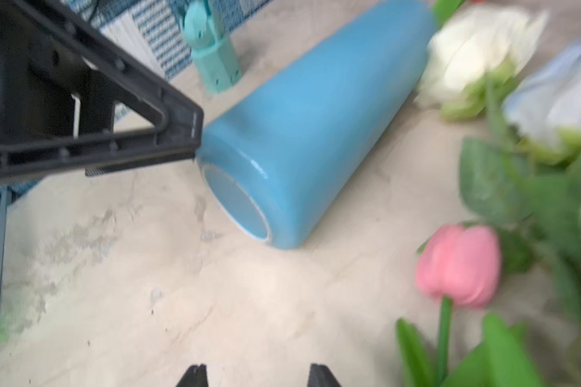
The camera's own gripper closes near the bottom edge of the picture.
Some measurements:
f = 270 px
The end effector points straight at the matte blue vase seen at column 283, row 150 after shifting 15 millimetres to the right and 56 millimetres up.
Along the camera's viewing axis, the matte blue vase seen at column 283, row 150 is 160 millimetres out.
